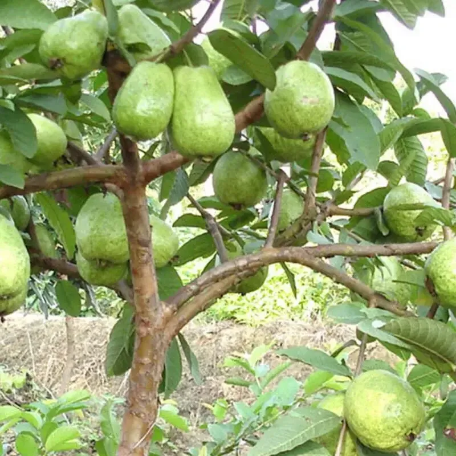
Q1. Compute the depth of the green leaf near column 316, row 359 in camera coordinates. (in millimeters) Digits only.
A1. 1193

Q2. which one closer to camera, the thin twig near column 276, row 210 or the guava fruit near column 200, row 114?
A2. guava fruit

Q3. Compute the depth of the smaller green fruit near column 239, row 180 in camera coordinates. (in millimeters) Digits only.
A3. 1450

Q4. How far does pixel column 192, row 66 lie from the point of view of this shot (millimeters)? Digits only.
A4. 1150

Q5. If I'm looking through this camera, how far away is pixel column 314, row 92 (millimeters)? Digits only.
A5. 1145

